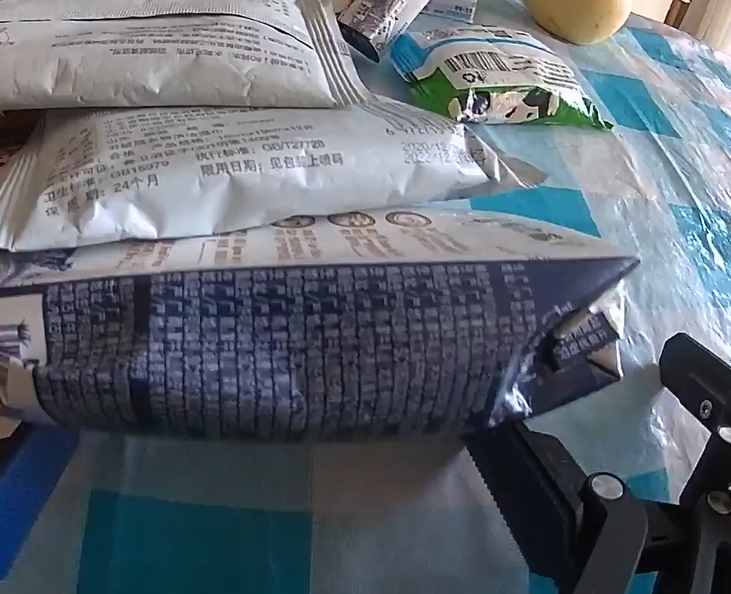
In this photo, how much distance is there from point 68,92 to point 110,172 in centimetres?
3.8

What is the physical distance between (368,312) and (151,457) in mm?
74

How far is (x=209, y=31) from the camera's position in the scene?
111 millimetres

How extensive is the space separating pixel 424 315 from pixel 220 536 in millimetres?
74

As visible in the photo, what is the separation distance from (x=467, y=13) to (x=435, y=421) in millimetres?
274

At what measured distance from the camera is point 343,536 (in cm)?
10.3

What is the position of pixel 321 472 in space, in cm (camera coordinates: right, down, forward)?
(-0.9, 4.4, 11.1)

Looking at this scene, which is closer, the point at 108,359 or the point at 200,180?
the point at 108,359

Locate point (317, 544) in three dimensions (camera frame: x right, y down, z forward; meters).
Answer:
(-0.009, 0.060, 0.101)

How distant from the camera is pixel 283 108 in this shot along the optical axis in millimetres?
108

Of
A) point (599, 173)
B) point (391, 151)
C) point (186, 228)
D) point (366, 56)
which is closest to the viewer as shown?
point (186, 228)

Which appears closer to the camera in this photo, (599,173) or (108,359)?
(108,359)

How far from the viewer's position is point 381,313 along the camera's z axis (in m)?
0.069

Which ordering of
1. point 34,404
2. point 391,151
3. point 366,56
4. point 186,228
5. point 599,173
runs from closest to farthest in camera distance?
point 34,404 → point 186,228 → point 391,151 → point 599,173 → point 366,56

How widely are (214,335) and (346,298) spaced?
20mm

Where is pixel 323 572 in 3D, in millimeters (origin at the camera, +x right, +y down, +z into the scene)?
(-7, 66, 98)

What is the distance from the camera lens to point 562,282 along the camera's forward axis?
0.256 feet

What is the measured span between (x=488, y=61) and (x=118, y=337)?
0.188 m

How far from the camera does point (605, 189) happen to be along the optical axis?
0.188 m

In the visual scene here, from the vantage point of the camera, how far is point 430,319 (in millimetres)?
71

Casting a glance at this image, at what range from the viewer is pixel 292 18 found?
0.139 meters

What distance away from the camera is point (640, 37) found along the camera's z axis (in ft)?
1.054

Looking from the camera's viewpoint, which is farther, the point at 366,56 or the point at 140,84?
the point at 366,56
